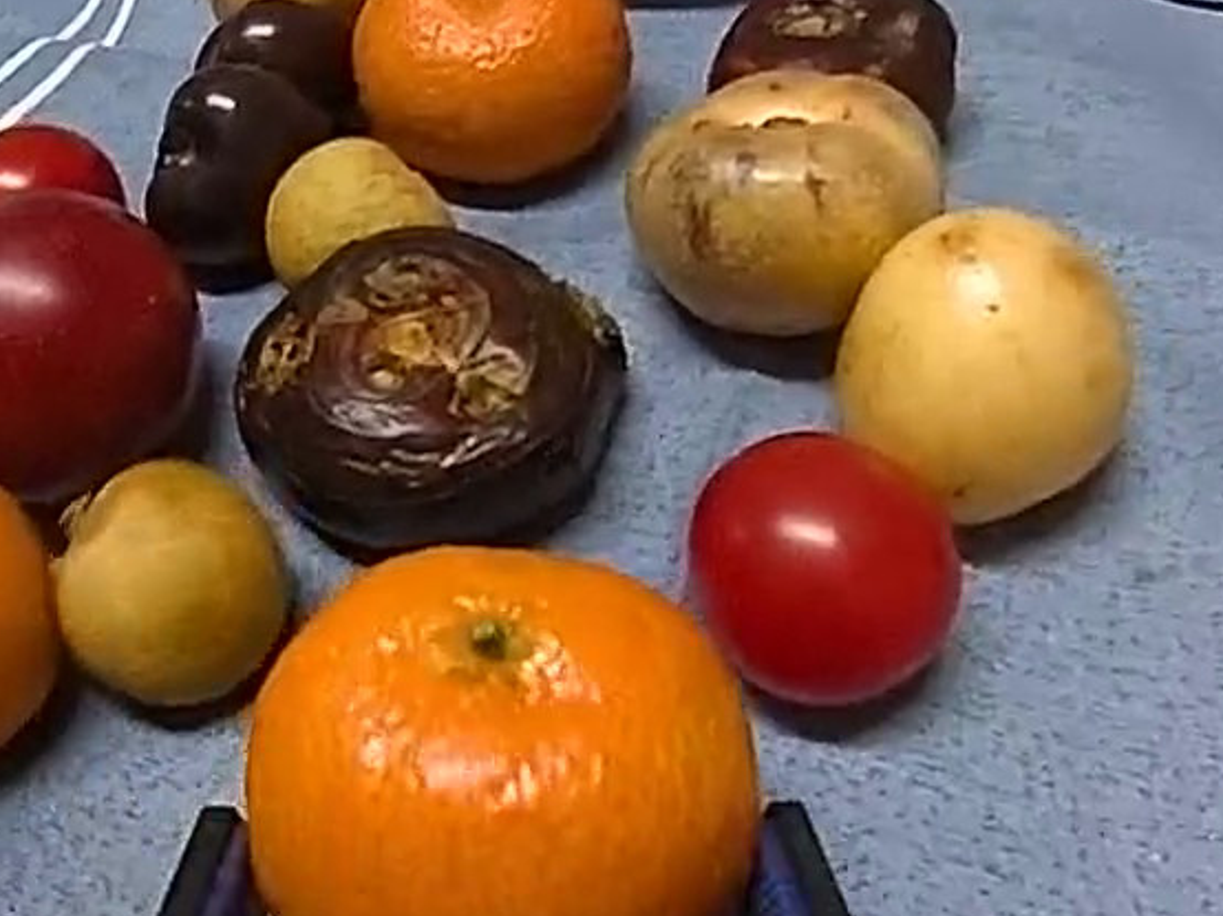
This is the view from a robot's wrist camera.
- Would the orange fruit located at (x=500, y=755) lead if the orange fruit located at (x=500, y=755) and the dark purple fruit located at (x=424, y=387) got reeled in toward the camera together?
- yes
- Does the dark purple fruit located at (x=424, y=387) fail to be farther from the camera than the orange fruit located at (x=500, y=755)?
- no
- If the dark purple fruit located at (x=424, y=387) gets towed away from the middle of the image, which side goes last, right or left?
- right
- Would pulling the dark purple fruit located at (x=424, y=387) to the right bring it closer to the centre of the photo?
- yes
